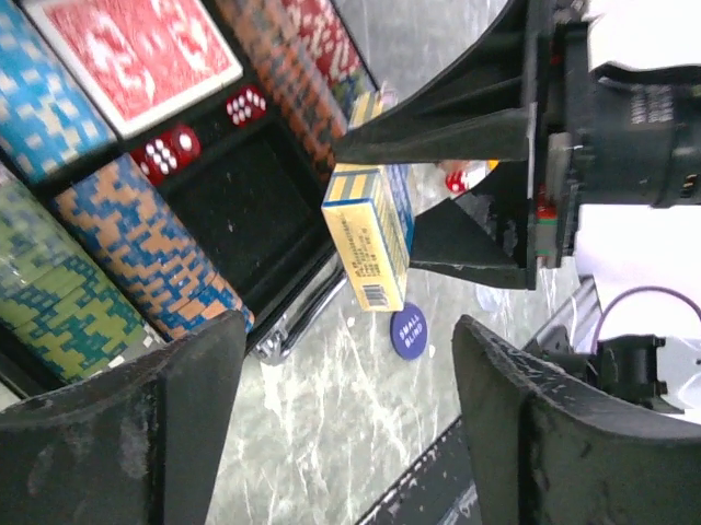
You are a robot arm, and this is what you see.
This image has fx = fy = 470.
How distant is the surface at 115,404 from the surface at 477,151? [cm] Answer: 14.8
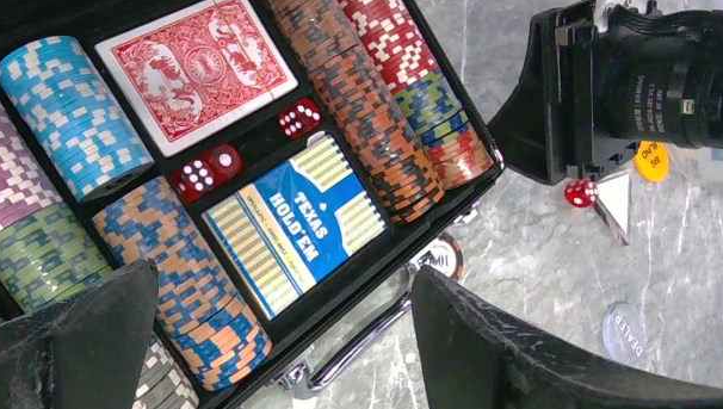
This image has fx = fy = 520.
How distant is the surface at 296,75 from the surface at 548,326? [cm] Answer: 26.9
